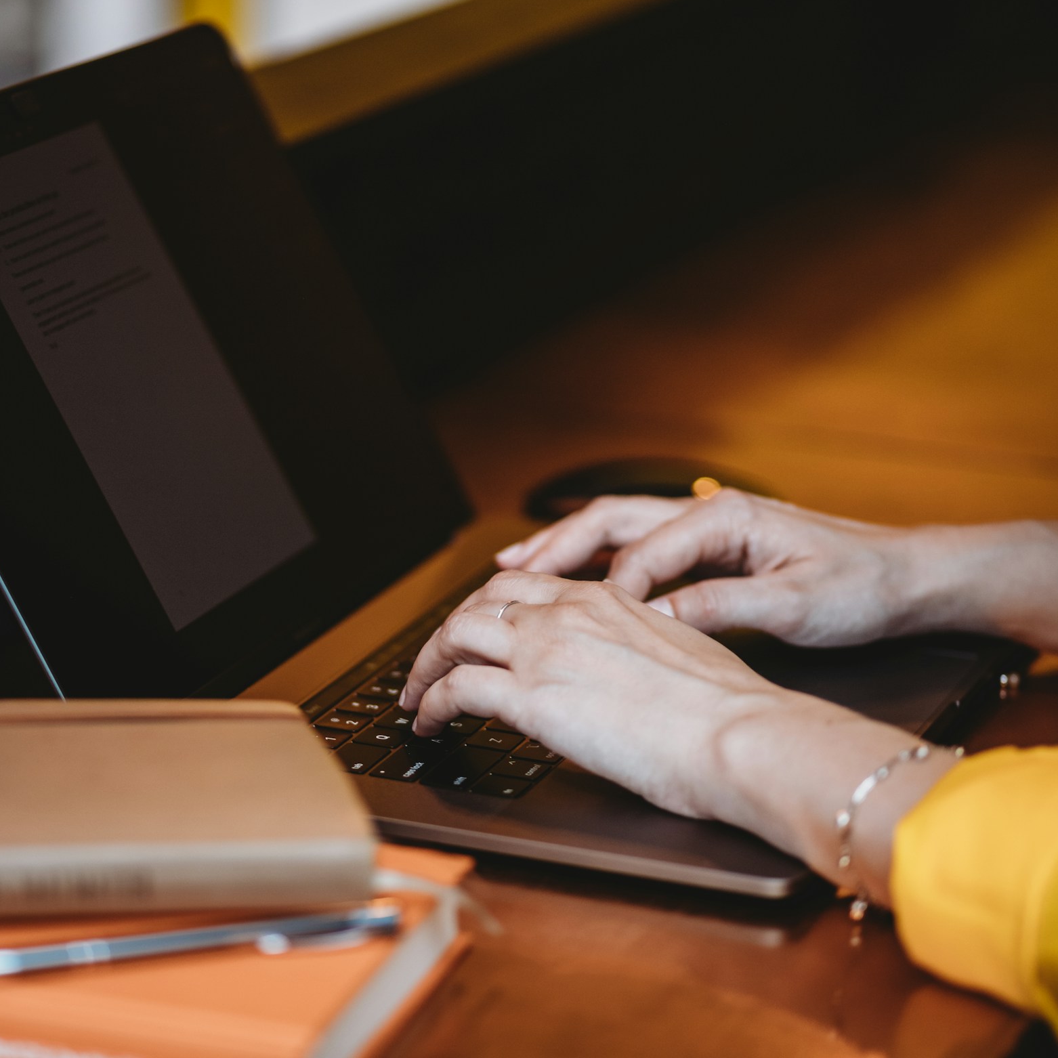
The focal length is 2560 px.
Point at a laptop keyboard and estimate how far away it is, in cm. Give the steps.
Position in the image: (396, 743)
Edges: (331, 685), (539, 779)
Apparent size = √((539 − 331)² + (779 − 685)²) = 228 px
True size ≈ 8.1 cm
Distance from the camera = focal length × true size / apparent size = 2560 × 8.1 / 228 = 90.9 cm
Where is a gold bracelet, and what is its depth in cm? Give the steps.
Position in the image: (849, 823)
Edges: (838, 894), (901, 750)
Apparent size = √((901 − 838)² + (894 − 750)²) = 157 px
True size ≈ 4.9 cm
Distance from the camera = focal length × true size / apparent size = 2560 × 4.9 / 157 = 79.9 cm
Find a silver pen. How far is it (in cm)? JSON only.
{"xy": [175, 943], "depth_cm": 70.5}
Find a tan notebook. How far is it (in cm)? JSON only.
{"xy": [1, 813], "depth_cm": 71.2}
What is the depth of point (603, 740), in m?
0.844
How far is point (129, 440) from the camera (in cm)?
95.8
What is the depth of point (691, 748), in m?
0.830
